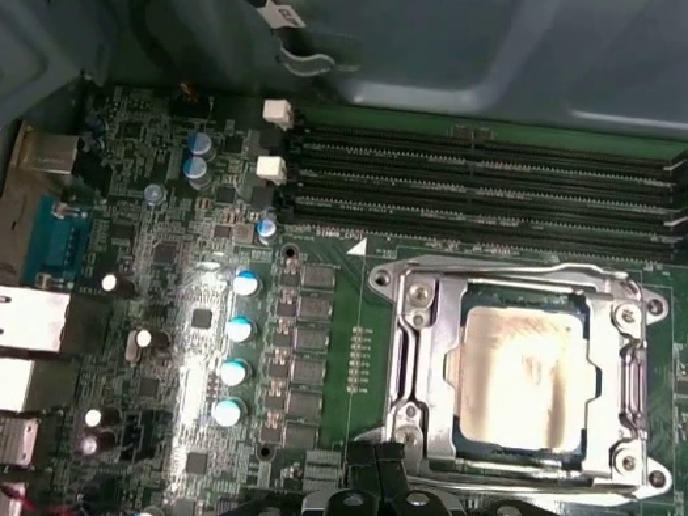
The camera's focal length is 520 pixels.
Input: Between the surface at (231, 317) and the cpu cover at (429, 352), what's the distance, in centimeters? Return JSON.
Output: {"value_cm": 6.6}
Input: For this image, is the cpu cover at (429, 352) less than 30cm away from the camera? Return JSON.
Output: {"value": true}
Input: Tell me if the surface at (231, 317) is beyond 40cm from the camera. Return JSON.
Output: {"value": false}
Input: So how far away from us is the surface at (367, 410) in this picture, in centimeters? Return JSON.
Output: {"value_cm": 16.8}
Input: what's the real distance the surface at (152, 224) to the surface at (180, 419)
I need it in centimeters. Return JSON.
Output: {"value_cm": 6.7}
Input: Say the depth of the surface at (190, 249). I need it in centimeters. Return JSON.
Output: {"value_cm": 17.8}
